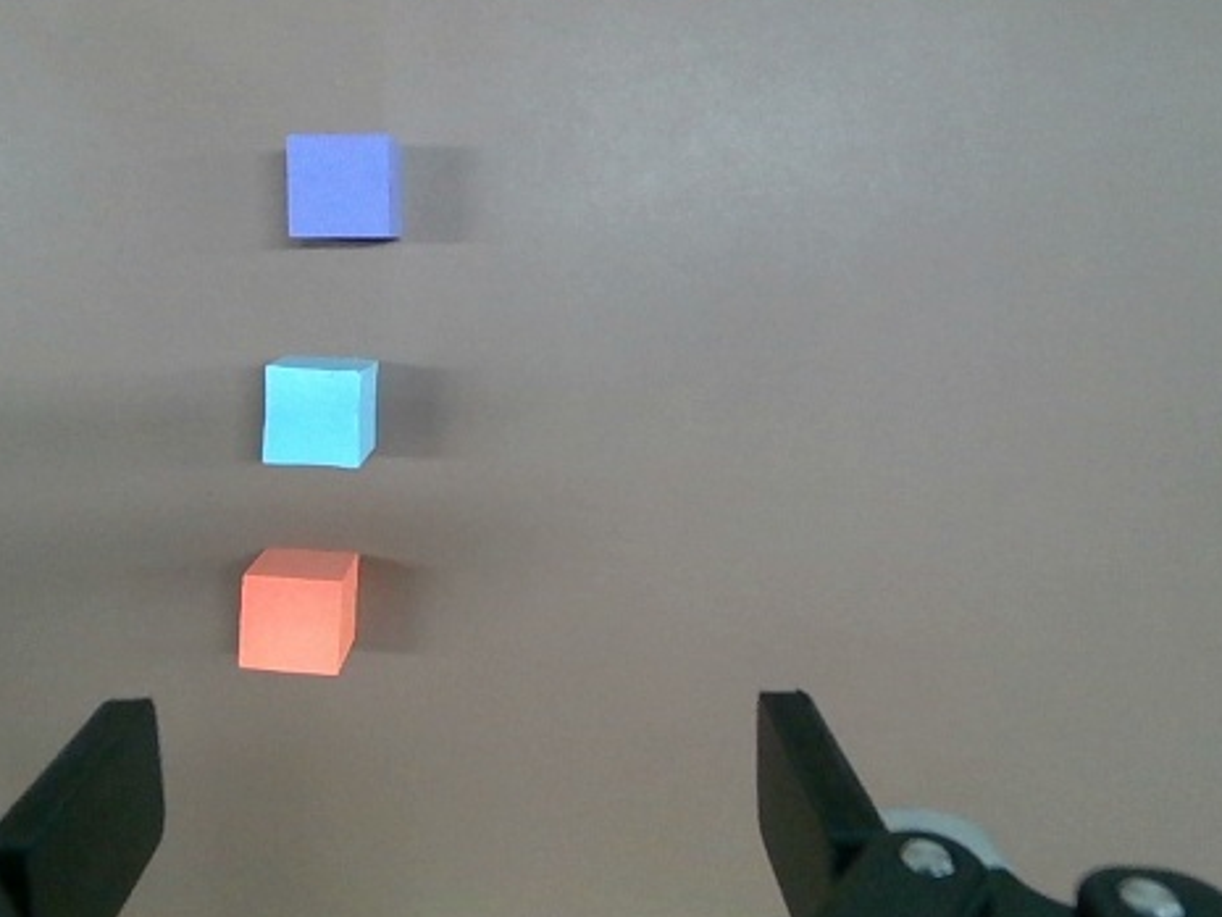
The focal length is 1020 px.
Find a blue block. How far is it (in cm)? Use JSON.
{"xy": [342, 174], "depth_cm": 59.5}
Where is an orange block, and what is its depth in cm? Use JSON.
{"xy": [295, 589], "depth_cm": 62.2}
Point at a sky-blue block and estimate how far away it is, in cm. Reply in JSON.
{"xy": [319, 398], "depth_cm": 60.2}
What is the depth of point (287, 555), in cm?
66.6
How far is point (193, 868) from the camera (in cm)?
70.7
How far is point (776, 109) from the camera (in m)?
0.64
